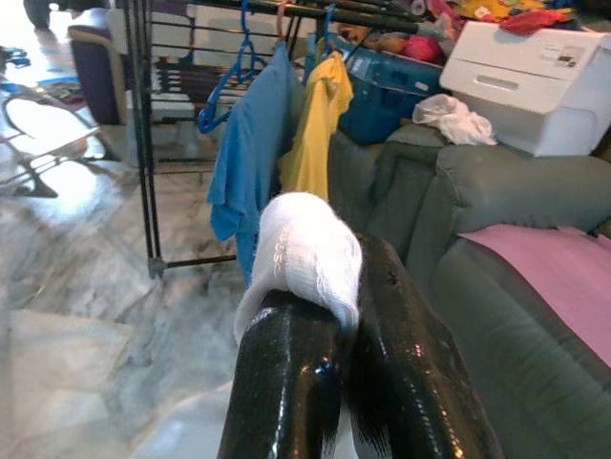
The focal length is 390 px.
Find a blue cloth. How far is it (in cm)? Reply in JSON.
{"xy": [232, 203], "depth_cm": 58.7}
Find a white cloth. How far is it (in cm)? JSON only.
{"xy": [308, 255], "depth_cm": 6.4}
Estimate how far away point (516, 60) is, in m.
1.00
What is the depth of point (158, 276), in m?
1.24
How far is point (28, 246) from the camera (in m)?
1.27
